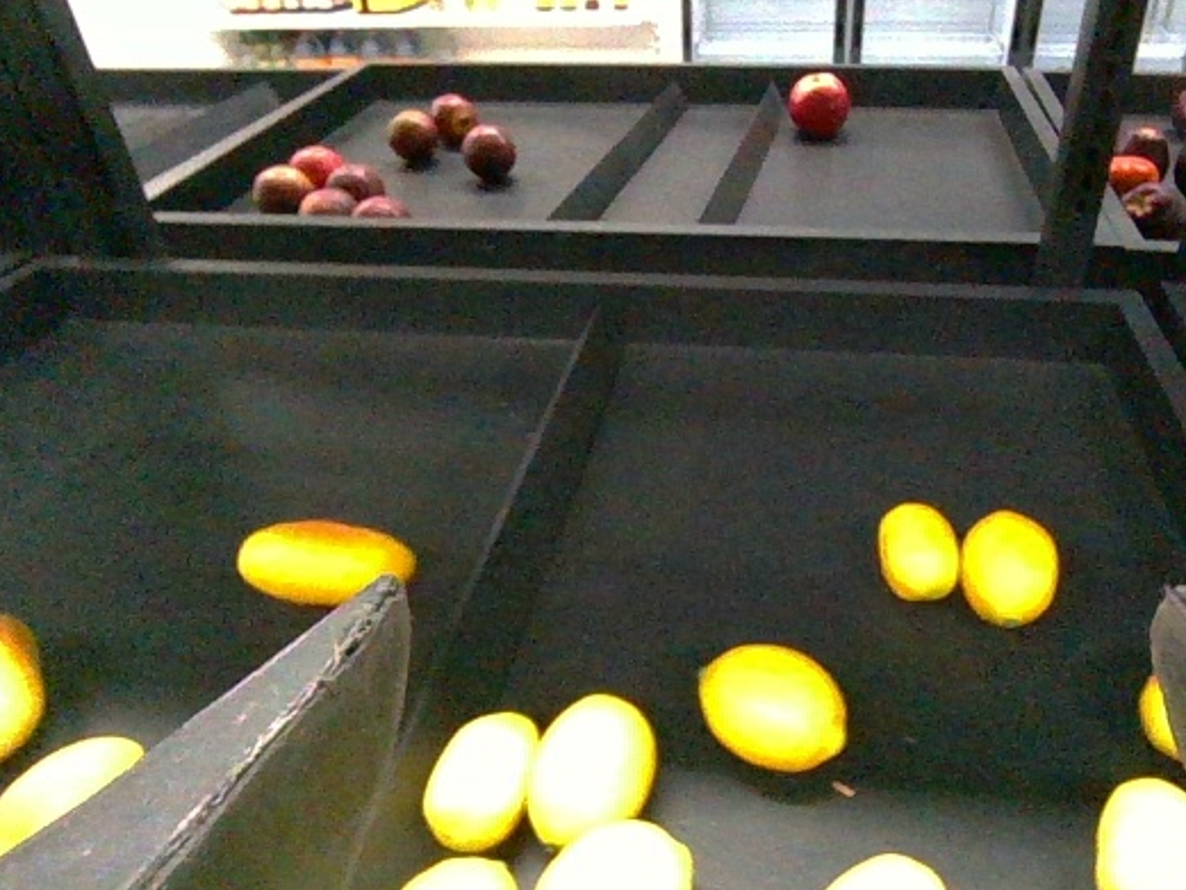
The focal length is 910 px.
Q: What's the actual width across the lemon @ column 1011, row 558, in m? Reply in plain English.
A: The true width of the lemon @ column 1011, row 558 is 0.064 metres.
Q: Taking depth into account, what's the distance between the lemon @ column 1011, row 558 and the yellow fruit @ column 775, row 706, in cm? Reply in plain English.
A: Going straight from the lemon @ column 1011, row 558 to the yellow fruit @ column 775, row 706 covers 21.0 centimetres.
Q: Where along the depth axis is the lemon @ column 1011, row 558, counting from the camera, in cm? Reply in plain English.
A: The lemon @ column 1011, row 558 appears at a camera distance of 63.3 centimetres.
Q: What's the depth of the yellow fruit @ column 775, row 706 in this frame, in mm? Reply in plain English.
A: The camera sees the yellow fruit @ column 775, row 706 at a depth of 539 millimetres.
